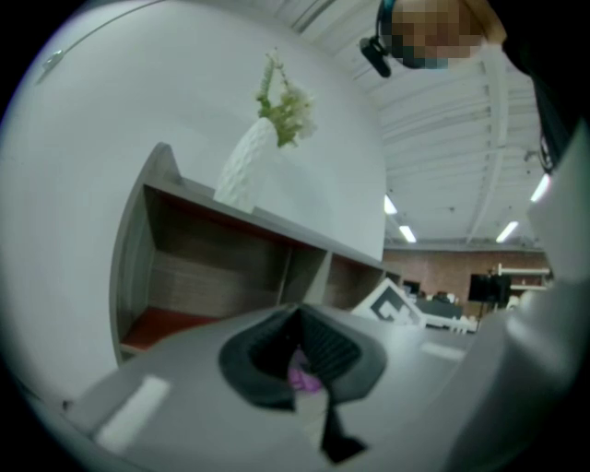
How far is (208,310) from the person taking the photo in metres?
0.249

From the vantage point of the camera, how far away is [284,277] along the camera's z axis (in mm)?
359

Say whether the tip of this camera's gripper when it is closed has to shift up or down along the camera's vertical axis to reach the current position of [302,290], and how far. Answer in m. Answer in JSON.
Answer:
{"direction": "down", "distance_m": 0.063}

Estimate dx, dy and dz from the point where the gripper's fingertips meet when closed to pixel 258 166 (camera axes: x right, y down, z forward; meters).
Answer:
(-0.066, -0.160, 0.085)

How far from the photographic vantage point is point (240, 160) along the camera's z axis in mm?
181

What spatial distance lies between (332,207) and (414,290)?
16.100ft

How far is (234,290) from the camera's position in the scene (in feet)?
0.936

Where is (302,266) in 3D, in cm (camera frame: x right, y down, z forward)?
(1.4, 7.0, 30.9)

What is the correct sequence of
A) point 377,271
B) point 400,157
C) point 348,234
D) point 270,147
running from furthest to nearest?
point 400,157 → point 348,234 → point 377,271 → point 270,147

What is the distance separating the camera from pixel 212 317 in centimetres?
25.0

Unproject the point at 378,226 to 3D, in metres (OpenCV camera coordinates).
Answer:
(0.464, -0.056, 0.720)

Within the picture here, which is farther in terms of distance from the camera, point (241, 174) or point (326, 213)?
point (326, 213)

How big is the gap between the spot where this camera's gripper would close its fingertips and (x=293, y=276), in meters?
0.222

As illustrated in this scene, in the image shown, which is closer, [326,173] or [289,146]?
[289,146]

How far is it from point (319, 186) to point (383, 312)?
1.363 feet

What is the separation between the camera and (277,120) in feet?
0.723

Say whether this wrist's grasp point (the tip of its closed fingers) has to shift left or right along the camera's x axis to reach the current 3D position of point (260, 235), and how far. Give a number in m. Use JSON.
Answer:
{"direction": "left", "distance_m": 0.082}

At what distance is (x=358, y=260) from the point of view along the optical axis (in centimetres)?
31.6

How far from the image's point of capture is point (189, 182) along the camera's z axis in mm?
222

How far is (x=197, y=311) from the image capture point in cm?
23.5

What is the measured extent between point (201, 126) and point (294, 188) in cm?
28.8

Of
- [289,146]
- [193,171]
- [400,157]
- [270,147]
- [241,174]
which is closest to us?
[241,174]

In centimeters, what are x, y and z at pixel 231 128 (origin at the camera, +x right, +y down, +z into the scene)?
(-16.2, -27.0, 27.8)

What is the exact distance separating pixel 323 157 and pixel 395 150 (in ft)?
6.045

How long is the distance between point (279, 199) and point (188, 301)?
0.319 meters

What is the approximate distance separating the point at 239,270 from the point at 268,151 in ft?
0.817

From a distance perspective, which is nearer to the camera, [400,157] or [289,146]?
[289,146]
